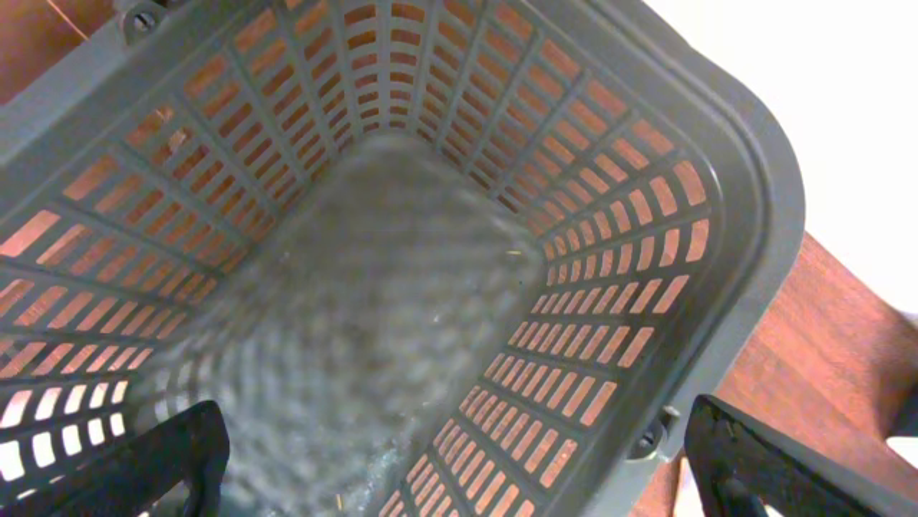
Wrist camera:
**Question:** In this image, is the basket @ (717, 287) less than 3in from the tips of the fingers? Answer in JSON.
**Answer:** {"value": false}

